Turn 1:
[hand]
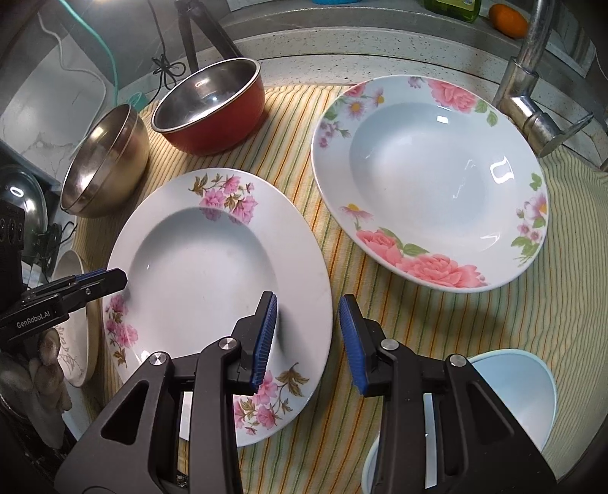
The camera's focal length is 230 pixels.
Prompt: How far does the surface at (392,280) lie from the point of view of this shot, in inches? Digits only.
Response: 5.4

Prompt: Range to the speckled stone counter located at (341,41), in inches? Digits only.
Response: 10.0

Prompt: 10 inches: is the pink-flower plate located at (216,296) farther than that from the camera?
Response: no

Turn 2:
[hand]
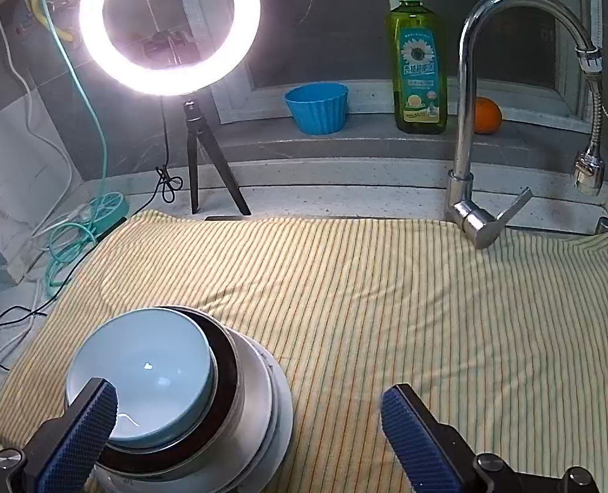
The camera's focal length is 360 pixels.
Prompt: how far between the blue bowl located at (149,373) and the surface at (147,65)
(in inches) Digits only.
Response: 17.6

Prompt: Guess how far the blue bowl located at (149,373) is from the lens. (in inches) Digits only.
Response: 8.9

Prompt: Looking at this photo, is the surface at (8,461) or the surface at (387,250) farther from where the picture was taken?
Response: surface at (387,250)

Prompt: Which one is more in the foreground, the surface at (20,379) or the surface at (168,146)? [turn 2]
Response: surface at (20,379)

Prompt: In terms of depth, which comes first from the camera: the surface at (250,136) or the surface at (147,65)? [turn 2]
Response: surface at (147,65)

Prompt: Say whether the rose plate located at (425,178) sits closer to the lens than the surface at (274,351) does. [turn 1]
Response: no

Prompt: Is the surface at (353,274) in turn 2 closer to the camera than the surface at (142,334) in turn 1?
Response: no

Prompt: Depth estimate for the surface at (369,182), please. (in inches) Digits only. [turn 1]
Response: 6.1

